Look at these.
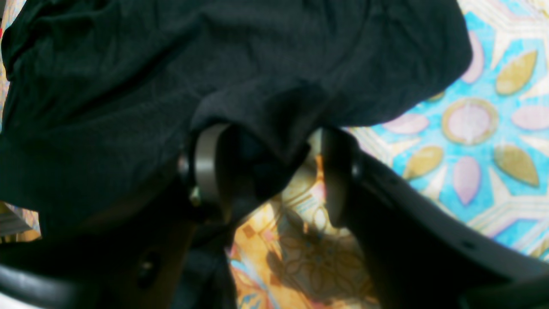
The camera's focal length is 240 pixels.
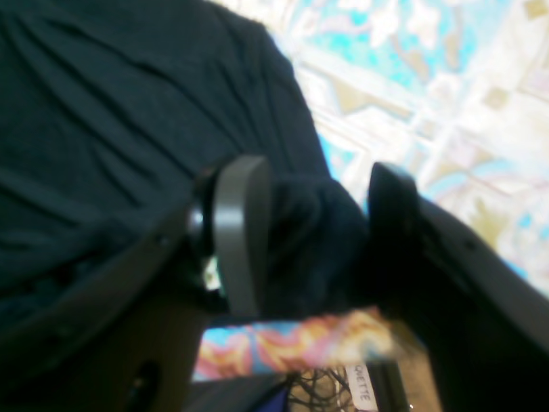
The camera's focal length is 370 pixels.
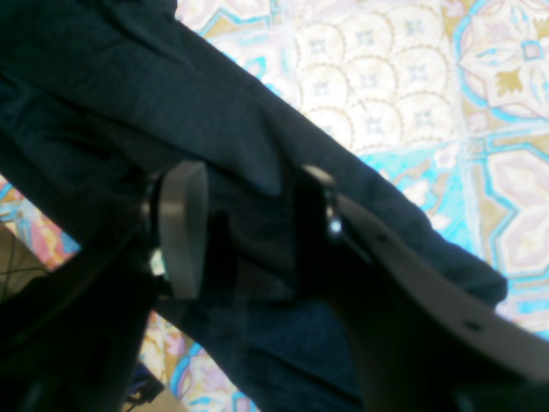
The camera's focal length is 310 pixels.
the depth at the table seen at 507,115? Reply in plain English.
Along the camera's viewing axis, the table seen at 507,115 is 19.2 centimetres out.
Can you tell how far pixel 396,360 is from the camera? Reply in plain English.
Pixel 396,360 appears at a camera distance of 6.8 centimetres.
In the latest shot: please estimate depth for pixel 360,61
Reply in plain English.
The camera depth at pixel 360,61 is 19.9 centimetres.
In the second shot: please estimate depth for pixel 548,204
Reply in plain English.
The camera depth at pixel 548,204 is 12.9 centimetres.
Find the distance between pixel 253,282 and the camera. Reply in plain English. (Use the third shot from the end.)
Pixel 253,282 sits 15.1 centimetres from the camera.
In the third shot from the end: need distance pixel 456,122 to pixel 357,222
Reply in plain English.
The actual distance between pixel 456,122 and pixel 357,222 is close to 5.5 centimetres.
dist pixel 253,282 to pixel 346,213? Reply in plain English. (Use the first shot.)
The straight-line distance between pixel 253,282 and pixel 346,213 is 9.6 centimetres.
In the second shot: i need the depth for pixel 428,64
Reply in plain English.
The camera sees pixel 428,64 at a depth of 14.8 centimetres.
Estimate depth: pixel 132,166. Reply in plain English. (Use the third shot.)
From the lens, pixel 132,166 is about 16.9 centimetres away.
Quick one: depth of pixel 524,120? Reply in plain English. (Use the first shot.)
The z-distance from the camera to pixel 524,120 is 8.1 centimetres.
